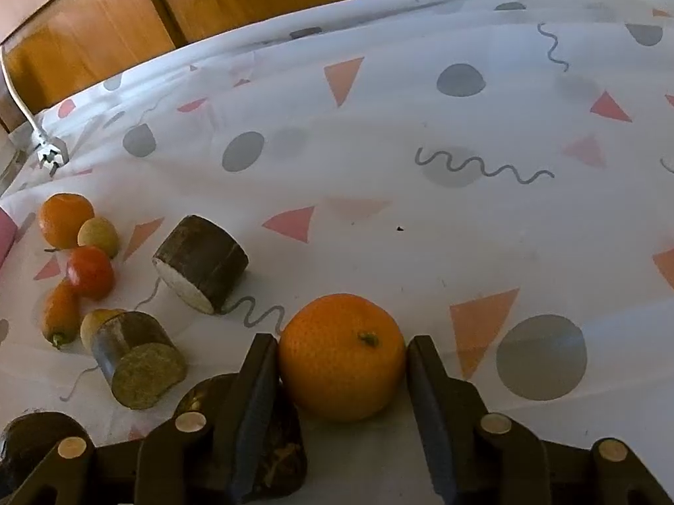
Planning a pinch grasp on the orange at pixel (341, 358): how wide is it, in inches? 1.4 inches.
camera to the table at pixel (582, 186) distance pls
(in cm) 15.5 centimeters.
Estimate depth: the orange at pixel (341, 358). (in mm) 106 millimeters.
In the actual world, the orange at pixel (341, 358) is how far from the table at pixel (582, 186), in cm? 12.8 centimeters.
